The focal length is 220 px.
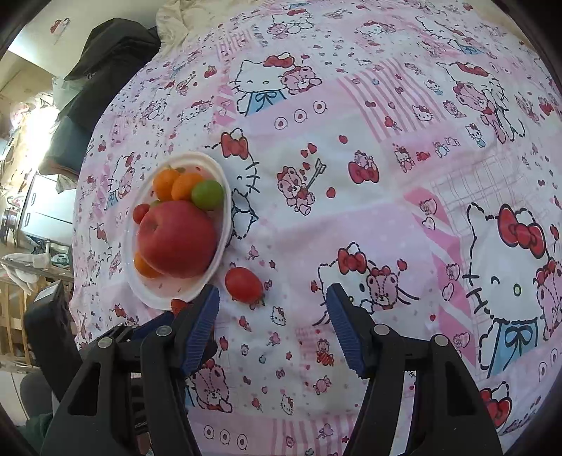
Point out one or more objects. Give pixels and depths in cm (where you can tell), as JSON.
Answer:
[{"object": "cream blanket", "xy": [175, 21]}, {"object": "pale wall", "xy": [31, 31]}, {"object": "pink cartoon-cat cloth", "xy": [351, 218], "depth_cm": 16.4}, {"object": "black bag", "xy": [112, 59]}, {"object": "grey cabinet", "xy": [46, 210]}]

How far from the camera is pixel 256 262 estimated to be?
0.645ft

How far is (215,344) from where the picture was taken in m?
0.171

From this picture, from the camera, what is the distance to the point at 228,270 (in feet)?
0.688

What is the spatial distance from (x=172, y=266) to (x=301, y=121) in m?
0.190

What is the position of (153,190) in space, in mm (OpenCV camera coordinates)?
(-177, -63, 283)

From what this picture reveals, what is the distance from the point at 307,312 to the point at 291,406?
87 millimetres

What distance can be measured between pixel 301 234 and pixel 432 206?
0.111 meters

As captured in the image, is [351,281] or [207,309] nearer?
[207,309]

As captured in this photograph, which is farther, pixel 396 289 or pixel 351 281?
pixel 351 281

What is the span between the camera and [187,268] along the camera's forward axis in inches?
7.58

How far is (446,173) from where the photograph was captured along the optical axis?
12.6 cm

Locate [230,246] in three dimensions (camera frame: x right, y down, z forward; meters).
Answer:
(-0.041, 0.013, 0.212)

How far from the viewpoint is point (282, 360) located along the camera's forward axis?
6.28 inches

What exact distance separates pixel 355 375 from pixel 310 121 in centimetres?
22.7

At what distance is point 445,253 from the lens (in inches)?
4.54

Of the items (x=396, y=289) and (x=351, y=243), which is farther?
(x=351, y=243)

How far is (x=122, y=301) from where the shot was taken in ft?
0.833
